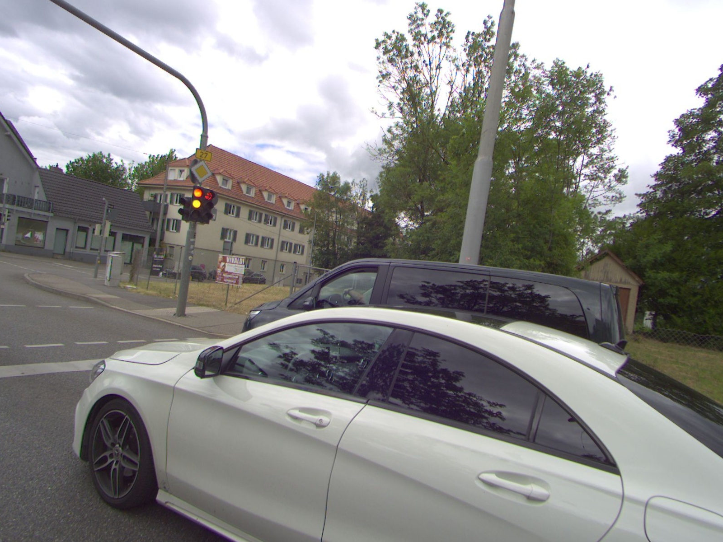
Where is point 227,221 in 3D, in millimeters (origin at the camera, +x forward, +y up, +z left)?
(52318, 5504, 15684)

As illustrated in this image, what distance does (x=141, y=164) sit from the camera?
58498 millimetres

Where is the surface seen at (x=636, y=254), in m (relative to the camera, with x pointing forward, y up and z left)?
(21.32, 0.75, -13.10)

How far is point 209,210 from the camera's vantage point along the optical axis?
37.7ft

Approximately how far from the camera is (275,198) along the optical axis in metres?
59.7

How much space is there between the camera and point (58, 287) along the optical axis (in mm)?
13885

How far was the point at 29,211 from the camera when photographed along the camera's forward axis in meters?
35.0

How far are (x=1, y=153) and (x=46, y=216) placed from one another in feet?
21.2

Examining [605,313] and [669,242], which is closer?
[605,313]

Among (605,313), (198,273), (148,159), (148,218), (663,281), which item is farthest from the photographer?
(148,159)

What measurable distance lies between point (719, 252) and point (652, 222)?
10.6 feet

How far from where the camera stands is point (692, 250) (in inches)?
773

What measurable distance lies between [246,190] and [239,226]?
4.55 meters

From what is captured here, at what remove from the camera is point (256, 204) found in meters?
55.2

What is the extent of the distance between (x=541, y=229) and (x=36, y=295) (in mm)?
13789

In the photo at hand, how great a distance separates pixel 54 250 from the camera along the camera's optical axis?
3730 centimetres

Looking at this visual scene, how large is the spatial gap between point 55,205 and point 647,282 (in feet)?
140

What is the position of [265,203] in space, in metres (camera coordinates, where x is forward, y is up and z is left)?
(57.63, 8.34, 12.32)

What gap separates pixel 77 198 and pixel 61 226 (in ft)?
11.4

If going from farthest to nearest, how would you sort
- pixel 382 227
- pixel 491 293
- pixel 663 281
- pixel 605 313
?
1. pixel 382 227
2. pixel 663 281
3. pixel 491 293
4. pixel 605 313

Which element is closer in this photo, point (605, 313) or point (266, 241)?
point (605, 313)

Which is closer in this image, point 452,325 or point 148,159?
point 452,325

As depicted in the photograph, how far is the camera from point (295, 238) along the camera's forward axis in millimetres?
63533
